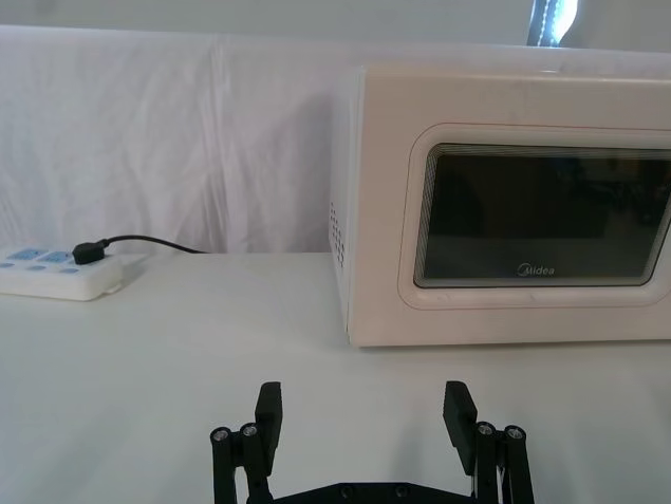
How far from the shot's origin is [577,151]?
1.082 feet

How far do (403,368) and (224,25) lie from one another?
693mm

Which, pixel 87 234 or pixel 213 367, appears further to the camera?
pixel 87 234

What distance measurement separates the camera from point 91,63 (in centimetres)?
58.0

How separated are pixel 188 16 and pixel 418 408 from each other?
2.482 ft

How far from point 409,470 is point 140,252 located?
1.761 ft

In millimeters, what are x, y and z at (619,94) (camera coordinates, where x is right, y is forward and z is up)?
(216, 312, 120)

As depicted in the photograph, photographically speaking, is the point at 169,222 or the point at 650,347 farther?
the point at 169,222

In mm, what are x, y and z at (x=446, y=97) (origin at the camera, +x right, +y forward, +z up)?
(80, 301, 112)

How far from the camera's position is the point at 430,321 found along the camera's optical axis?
0.379 meters

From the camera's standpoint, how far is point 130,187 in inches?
25.34

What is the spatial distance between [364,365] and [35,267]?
1.319 ft

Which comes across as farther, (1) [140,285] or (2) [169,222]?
(2) [169,222]

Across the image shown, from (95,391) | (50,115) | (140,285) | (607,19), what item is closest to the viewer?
(95,391)

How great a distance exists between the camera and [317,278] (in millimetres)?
553

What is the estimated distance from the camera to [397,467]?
0.273m

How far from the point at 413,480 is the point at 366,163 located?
0.720 ft

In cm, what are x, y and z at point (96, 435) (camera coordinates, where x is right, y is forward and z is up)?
(-16.8, 29.3, -12.9)

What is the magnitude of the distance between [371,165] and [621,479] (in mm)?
271

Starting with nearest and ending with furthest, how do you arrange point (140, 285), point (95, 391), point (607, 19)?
1. point (95, 391)
2. point (140, 285)
3. point (607, 19)

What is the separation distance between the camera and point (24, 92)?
58.6 cm

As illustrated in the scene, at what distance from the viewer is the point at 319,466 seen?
27.3 centimetres

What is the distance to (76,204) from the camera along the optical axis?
0.645 meters
